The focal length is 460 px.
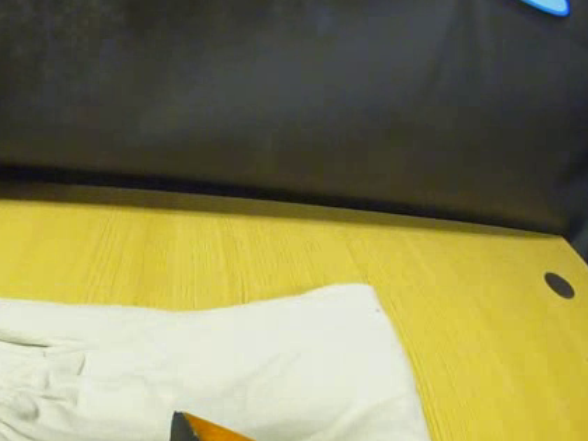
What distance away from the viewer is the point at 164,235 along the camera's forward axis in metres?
0.41

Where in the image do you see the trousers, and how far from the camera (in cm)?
(279,356), 29.0 cm

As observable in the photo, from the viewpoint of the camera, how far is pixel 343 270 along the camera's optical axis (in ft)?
1.43

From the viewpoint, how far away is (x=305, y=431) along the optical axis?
238mm

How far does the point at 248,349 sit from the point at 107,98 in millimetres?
265

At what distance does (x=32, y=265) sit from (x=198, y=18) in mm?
278

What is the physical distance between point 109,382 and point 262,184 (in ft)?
0.95

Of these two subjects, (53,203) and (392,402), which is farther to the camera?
(53,203)

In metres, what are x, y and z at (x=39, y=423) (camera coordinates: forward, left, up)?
(0.190, 0.124, -0.127)

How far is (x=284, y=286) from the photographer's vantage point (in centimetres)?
38.8

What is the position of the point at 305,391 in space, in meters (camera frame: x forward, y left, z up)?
(0.262, -0.016, -0.114)

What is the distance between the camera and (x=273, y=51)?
1.255ft

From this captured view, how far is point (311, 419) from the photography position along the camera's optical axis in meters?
0.24

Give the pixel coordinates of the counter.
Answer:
[503,396]

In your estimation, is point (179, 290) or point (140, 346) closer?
point (140, 346)

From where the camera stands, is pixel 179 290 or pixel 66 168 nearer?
pixel 179 290

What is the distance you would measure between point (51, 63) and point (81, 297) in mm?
228

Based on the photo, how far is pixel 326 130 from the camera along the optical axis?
442mm

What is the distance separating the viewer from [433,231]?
563mm
